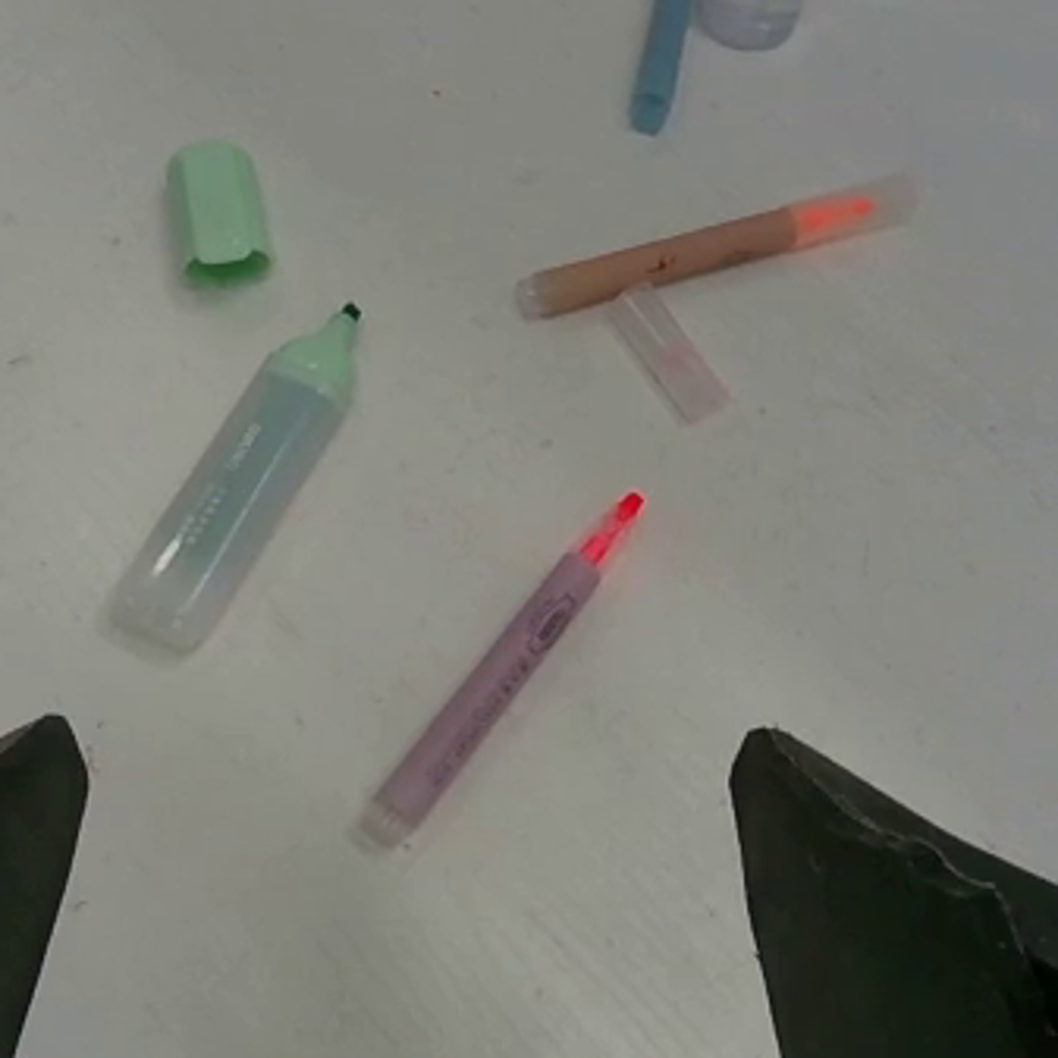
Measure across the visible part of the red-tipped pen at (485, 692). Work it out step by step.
True size ≈ 10.7 cm
Endpoints: (373, 840), (638, 493)
Size in pixels = sqrt((638 - 373)^2 + (840 - 493)^2) = 437 px
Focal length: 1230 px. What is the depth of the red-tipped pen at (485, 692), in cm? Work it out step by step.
Depth = focal length * true size / size in pixels = 1230 * 10.7 / 437 = 30.1 cm
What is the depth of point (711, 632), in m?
0.298
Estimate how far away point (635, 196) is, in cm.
35.3
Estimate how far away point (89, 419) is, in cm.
31.5
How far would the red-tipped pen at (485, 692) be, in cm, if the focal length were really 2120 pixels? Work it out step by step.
Depth = focal length * true size / size in pixels = 2120 * 10.7 / 437 = 51.9 cm
